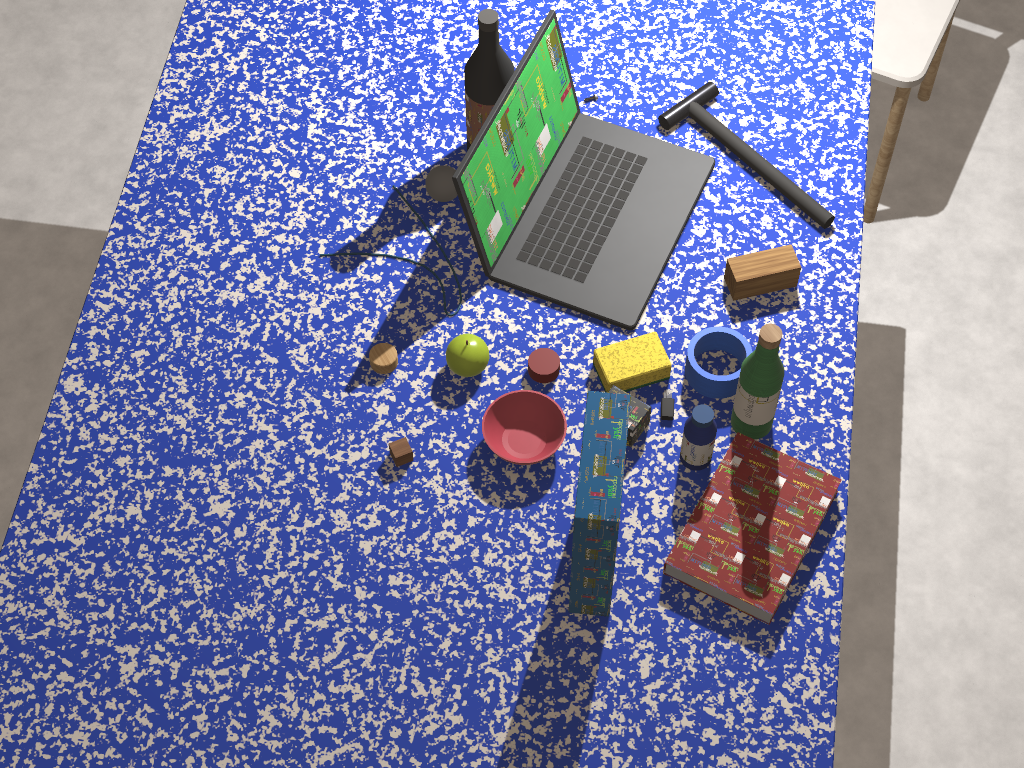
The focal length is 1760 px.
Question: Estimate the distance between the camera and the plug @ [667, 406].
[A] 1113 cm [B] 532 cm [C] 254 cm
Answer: C

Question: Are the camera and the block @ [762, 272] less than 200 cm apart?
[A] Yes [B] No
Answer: B

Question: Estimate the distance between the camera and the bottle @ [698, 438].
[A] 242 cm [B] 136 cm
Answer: A

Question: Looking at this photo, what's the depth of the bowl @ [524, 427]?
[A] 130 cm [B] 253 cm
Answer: B

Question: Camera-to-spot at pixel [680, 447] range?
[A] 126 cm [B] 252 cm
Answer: B

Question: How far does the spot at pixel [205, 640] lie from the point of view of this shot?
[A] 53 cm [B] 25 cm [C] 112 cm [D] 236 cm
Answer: D

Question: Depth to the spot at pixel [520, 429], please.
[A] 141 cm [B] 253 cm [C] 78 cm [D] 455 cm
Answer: B

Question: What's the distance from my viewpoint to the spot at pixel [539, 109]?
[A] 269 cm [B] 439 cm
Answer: A

